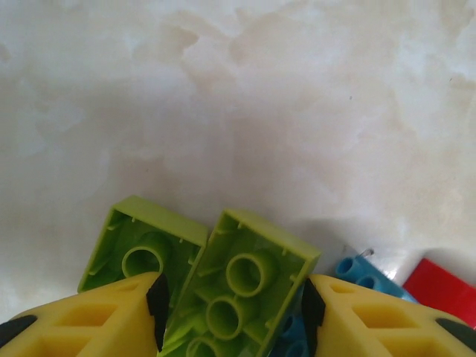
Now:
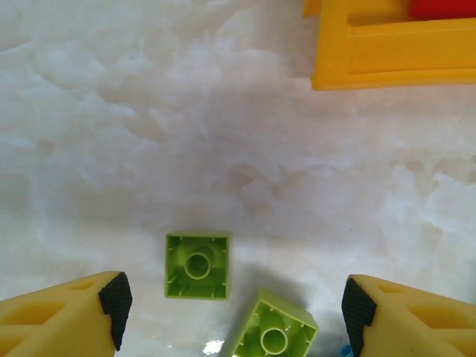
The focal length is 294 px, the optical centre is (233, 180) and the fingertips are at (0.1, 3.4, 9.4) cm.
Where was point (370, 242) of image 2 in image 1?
[379, 113]
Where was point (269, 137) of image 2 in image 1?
out of view
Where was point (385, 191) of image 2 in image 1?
[397, 35]
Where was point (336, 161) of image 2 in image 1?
out of view
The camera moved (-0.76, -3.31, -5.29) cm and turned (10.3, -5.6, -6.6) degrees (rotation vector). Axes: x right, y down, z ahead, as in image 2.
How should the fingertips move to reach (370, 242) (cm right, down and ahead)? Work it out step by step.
Same point in image 1: (379, 113)
Lens distortion: small
Without the rotation = (379, 113) rotated by (-10.3, 5.6, 6.6) degrees = (417, 184)
Disparity in y = 184 - 242 = -58 px
Pixels from centre = 184 - 180 = 4 px
Depth = (focal length · move down - pixels from centre · move ahead) / disparity = (294 · (-3.31) - 4 · (-5.29)) / (-58) = (-973.14 - (-21.16)) / (-58) = -951.98 / (-58) = 16.4 cm
Right of the camera ≈ 7.8 cm
Down from the camera ≈ 3.5 cm
Offset = (right, down, depth) - fingertips = (7.8, 3.5, 16.4) - (0.1, 3.4, 9.4) = (7.7, 0.1, 7.0) cm
If I closed now, would that point be between the fingertips? no
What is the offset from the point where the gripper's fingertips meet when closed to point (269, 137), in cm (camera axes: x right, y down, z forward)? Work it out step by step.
Same point in image 1: out of view, so can't triangulate
Depth by eye ≈ 16.9 cm
Right of the camera = (x - centre x) · depth / focal length = (269 - 233) · 16.9 / 294 = 2.1 cm
Down from the camera = (y - centre y) · depth / focal length = (137 - 180) · 16.9 / 294 = -2.5 cm
Offset = (right, down, depth) - fingertips = (2.1, -2.5, 16.9) - (0.1, 3.4, 9.4) = (2.0, -5.9, 7.5) cm
If I closed now, would that point be between the fingertips? no
